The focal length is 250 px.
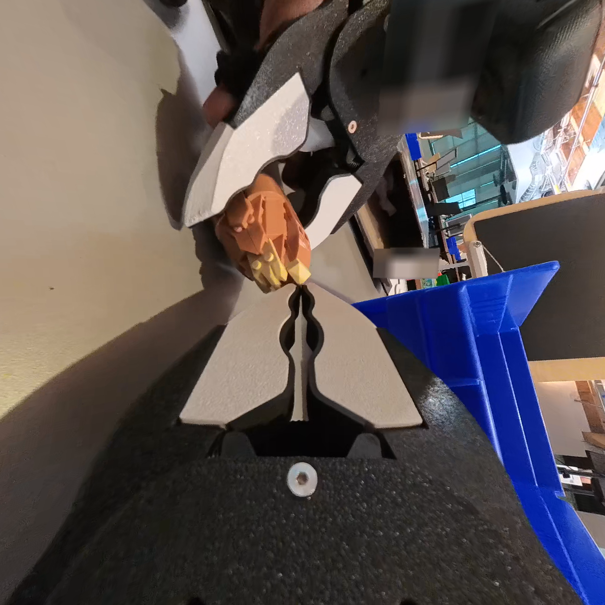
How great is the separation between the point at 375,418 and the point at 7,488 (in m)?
0.12

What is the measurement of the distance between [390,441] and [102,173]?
0.16 meters

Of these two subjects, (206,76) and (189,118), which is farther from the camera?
(206,76)

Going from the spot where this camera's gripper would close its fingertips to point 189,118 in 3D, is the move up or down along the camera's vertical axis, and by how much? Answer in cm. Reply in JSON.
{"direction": "up", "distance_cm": 11.6}

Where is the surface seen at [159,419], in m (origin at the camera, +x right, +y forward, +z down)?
(-0.036, 0.064, 0.029)

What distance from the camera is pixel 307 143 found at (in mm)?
166

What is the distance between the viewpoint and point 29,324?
0.302 ft

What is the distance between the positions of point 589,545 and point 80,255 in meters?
0.43

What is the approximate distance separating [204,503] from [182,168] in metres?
0.18

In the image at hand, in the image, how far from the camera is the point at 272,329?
0.09 m

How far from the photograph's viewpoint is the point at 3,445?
0.269 feet

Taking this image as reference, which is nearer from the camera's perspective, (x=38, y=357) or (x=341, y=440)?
(x=341, y=440)

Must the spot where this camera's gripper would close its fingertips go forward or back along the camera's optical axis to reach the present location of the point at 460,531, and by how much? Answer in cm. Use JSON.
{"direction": "back", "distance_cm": 10.0}

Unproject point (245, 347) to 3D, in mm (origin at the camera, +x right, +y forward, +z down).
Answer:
(-19, 86, 15)

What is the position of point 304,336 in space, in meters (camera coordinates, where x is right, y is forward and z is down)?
(0.002, 0.234, 0.031)

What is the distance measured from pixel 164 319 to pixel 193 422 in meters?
0.09

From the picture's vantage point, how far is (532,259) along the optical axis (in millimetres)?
480

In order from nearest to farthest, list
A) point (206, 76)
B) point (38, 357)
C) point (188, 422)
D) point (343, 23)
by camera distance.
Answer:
point (188, 422) → point (38, 357) → point (343, 23) → point (206, 76)

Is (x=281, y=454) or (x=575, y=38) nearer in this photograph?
(x=575, y=38)

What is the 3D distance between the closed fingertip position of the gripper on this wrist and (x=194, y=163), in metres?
0.11

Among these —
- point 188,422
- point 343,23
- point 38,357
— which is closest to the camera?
point 188,422

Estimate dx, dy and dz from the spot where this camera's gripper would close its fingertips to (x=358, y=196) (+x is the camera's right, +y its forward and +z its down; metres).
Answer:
(0.040, 0.037, -0.068)

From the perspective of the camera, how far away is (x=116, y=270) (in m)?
0.12

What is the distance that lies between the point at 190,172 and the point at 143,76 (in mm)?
56

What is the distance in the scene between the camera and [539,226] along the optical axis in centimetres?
48.7

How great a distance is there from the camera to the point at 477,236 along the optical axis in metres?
0.52

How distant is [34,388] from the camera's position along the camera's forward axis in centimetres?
9.0
